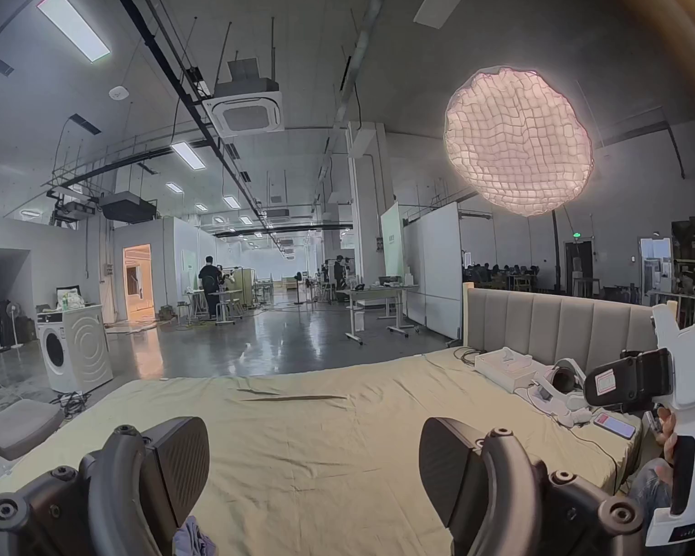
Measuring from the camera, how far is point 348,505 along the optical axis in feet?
1.282

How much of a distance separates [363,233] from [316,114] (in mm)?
3303

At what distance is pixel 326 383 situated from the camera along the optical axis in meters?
1.062

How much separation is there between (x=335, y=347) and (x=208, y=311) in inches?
165.76

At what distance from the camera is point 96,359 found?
5.372 ft

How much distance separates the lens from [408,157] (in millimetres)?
7074

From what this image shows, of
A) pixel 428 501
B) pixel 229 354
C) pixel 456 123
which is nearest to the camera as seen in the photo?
pixel 428 501

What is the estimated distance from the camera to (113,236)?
17.921 feet

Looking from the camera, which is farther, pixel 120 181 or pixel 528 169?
pixel 120 181

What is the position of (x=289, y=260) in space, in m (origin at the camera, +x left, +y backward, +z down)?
(1.670, -7.383, -0.511)

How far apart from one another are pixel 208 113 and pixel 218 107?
203 millimetres

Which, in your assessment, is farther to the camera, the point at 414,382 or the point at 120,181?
the point at 120,181

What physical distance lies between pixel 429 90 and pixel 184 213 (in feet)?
24.487

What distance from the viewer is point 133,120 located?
3.689 m

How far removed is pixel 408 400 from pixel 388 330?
3.401 metres

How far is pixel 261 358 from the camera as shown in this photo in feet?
9.797

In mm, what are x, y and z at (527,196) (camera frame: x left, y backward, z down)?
(-1021, -1204, -478)

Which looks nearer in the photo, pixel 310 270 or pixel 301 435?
pixel 301 435

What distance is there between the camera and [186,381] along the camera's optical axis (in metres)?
1.037

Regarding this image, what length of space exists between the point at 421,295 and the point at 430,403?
3517 millimetres

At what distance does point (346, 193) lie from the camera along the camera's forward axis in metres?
7.586

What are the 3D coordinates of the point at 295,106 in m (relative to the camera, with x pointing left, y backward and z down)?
(1.127, -5.310, -4.168)

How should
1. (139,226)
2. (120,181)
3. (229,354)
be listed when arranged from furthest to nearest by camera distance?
(139,226) > (120,181) > (229,354)
